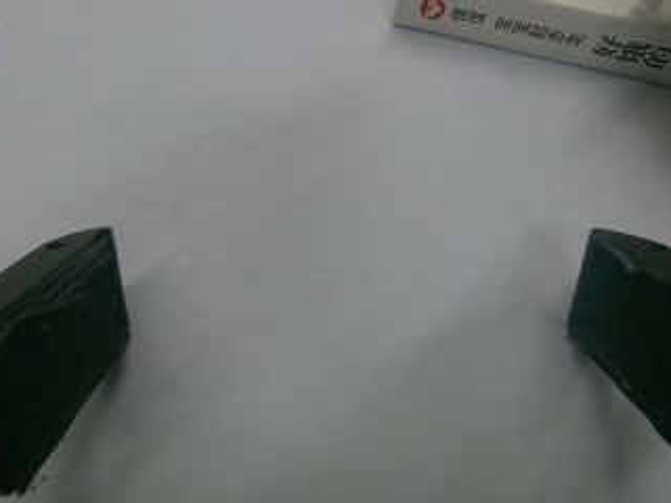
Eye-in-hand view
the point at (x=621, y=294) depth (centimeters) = 7.5
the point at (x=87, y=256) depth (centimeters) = 7.0
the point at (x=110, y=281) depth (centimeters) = 7.5
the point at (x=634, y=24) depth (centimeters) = 11.4
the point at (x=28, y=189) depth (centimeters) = 10.3
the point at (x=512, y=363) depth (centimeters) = 9.4
